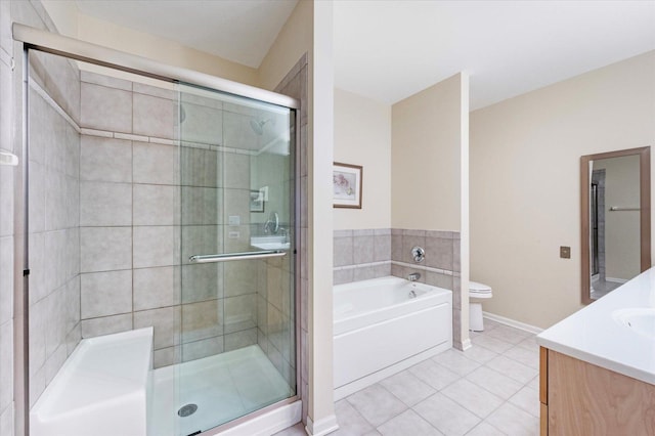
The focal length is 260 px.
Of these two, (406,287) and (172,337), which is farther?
(406,287)

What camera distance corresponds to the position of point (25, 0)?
1.05 meters

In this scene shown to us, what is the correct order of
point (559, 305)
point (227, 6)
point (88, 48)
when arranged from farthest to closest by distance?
1. point (559, 305)
2. point (227, 6)
3. point (88, 48)

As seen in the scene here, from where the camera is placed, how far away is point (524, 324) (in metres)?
2.83

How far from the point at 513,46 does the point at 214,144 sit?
7.97ft

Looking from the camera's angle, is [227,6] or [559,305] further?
[559,305]

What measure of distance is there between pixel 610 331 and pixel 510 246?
89.3 inches

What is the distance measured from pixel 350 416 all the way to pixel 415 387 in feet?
1.86

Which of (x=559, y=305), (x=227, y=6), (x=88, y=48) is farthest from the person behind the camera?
(x=559, y=305)

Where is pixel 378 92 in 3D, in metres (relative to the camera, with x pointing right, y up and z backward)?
(0.56, 1.39, -2.91)

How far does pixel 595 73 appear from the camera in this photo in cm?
239

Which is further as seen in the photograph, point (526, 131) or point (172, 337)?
point (526, 131)

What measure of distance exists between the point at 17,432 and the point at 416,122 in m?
3.40

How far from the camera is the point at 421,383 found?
6.44 ft

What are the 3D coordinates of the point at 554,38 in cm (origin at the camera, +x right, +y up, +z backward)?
(173, 137, -200)

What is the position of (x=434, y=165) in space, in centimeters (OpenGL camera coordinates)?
(110, 54, -269)

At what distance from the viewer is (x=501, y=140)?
3.03m

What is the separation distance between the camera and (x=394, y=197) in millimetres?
3166

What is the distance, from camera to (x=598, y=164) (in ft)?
7.82

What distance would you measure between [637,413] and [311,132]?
1.61m

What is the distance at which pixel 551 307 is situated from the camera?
2.65 metres

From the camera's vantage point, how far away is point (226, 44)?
2.07 metres

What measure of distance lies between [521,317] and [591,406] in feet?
8.17
